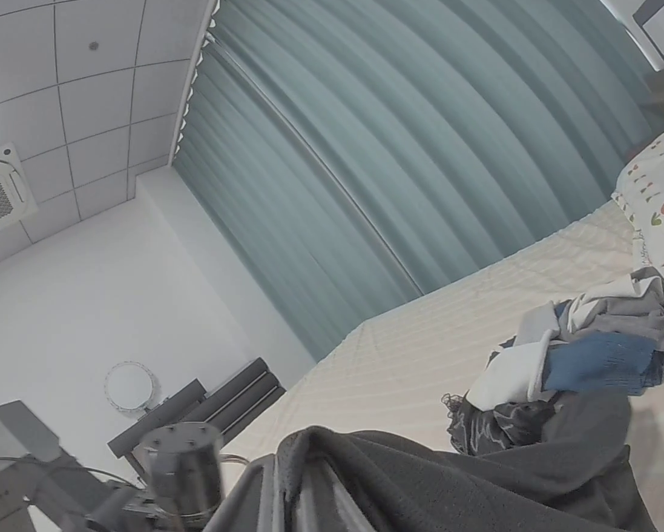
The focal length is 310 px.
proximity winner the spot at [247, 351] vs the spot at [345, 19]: The spot at [345, 19].
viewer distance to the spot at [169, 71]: 2.18 meters.
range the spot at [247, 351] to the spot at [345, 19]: 2.92 meters.
